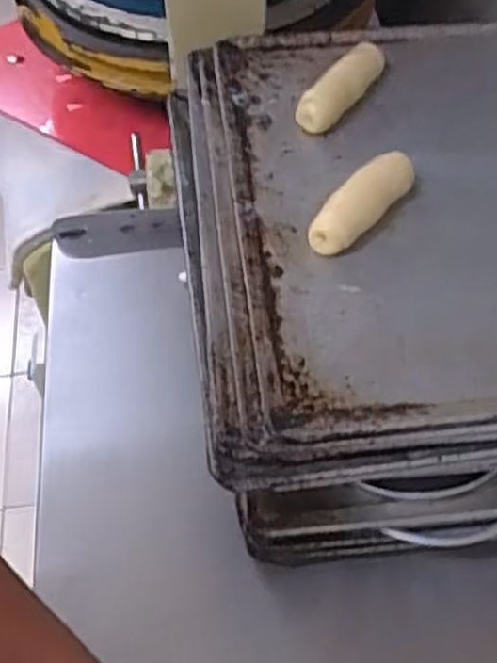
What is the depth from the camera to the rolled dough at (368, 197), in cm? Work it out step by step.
Opposite edges: (312, 249), (407, 156)
Actual size across the view ≈ 8.1 cm
Size in the image = √((407 - 312)² + (249 - 156)²) = 133 px
Focal length ≈ 740 px
Depth = focal length · actual size / size in the image = 740 · 8.1 / 133 = 45.1 cm
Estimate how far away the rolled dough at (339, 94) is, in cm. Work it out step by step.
Opposite edges: (379, 48), (300, 128)
Actual size across the view ≈ 7.7 cm
Size in the image = √((379 - 300)² + (128 - 48)²) = 112 px
Depth = focal length · actual size / size in the image = 740 · 7.7 / 112 = 50.9 cm
